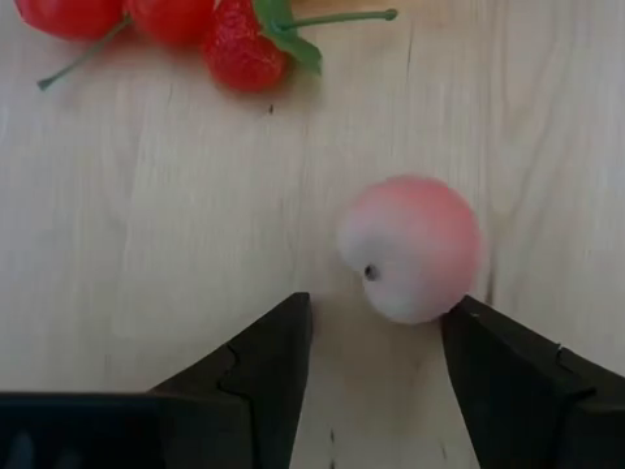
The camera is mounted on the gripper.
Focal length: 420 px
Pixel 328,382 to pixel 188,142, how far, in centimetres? 7.2 centimetres
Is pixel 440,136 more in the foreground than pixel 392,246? No
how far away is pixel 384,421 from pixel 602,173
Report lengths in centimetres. 8.8 centimetres
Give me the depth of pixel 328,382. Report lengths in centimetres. 10.4 centimetres
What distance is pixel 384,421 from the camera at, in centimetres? 10.2 centimetres
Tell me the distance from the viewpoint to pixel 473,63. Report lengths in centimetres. 11.7 centimetres
